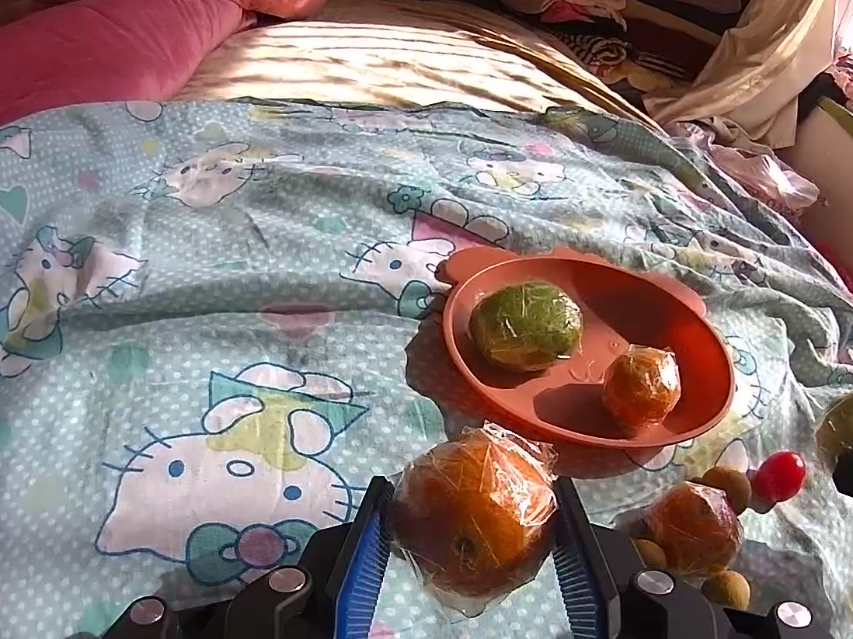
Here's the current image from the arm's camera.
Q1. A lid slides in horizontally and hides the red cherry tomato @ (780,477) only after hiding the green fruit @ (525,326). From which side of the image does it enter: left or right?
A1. Left.

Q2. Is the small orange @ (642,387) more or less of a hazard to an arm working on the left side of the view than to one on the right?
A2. Less.

